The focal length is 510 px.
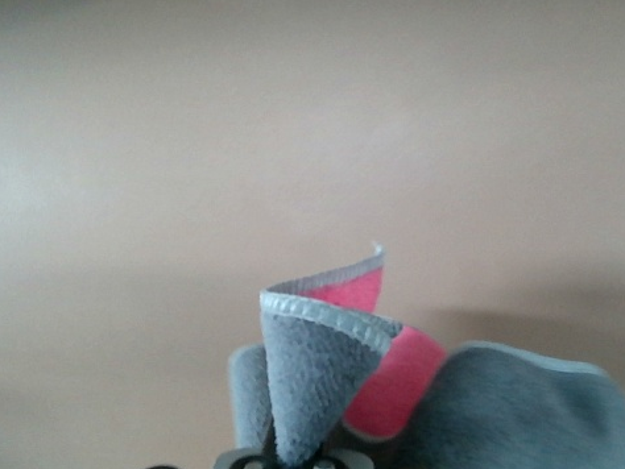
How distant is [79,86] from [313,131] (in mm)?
280

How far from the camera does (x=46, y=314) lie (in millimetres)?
609

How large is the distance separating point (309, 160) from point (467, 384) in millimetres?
319

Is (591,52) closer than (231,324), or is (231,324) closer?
(591,52)

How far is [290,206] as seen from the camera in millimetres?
473

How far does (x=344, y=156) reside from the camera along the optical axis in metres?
0.448

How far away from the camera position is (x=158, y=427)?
1.820 ft

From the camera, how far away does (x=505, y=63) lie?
389 mm

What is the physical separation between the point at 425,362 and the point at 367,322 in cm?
5.2

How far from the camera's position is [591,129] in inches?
14.50

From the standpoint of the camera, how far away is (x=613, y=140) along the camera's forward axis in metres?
0.363

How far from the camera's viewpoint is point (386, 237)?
1.436ft

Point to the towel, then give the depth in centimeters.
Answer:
(335, 387), 13.7 centimeters

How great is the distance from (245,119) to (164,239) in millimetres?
152

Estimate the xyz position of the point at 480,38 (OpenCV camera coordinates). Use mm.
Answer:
(132, -154, 395)

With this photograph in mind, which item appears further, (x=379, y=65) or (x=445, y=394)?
(x=379, y=65)

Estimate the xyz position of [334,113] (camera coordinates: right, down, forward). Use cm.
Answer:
(1.9, -10.5, 44.9)

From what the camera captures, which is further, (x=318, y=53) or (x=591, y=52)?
(x=318, y=53)
